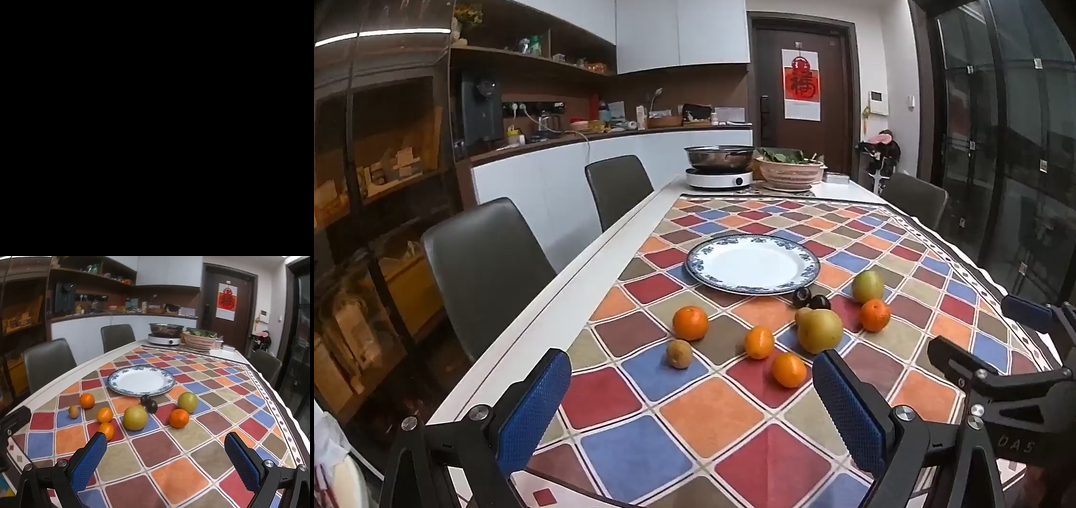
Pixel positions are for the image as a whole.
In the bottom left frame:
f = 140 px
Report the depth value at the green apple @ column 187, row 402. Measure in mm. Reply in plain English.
From the viewpoint of this photo, the green apple @ column 187, row 402 is 312mm away.
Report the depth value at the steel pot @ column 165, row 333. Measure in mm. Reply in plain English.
From the viewpoint of this photo, the steel pot @ column 165, row 333 is 962mm away.
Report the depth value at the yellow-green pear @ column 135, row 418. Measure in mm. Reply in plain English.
From the viewpoint of this photo, the yellow-green pear @ column 135, row 418 is 254mm away.
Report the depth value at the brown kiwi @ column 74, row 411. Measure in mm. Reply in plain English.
From the viewpoint of this photo, the brown kiwi @ column 74, row 411 is 280mm away.
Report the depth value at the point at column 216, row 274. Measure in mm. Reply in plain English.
From the viewpoint of this photo, the point at column 216, row 274 is 1845mm away.
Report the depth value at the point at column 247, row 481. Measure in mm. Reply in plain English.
From the viewpoint of this photo, the point at column 247, row 481 is 55mm away.
